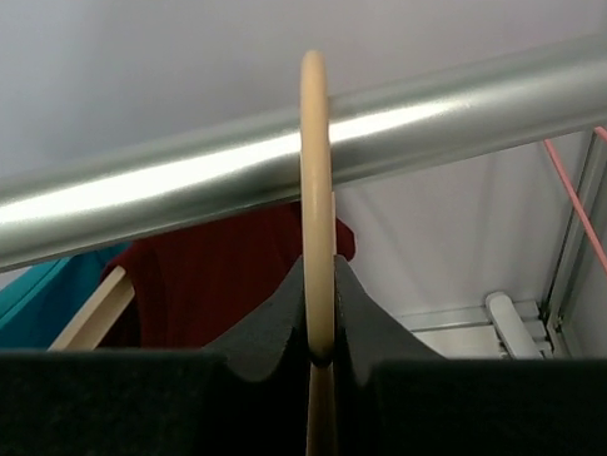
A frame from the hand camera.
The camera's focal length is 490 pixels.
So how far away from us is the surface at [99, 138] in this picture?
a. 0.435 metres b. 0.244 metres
a
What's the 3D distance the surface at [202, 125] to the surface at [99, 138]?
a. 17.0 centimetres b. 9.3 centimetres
b
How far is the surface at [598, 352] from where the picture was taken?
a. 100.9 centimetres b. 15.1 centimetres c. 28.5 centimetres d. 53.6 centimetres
d
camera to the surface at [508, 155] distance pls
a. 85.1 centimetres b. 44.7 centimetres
b
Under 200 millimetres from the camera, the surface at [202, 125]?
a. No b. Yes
a
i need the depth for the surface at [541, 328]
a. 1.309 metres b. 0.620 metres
b
